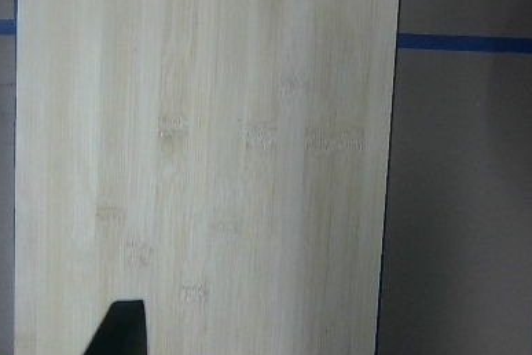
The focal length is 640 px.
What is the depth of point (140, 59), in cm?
41.1
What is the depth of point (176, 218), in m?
0.421
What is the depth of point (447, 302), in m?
0.440
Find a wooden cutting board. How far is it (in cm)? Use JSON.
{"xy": [206, 39], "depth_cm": 41.0}
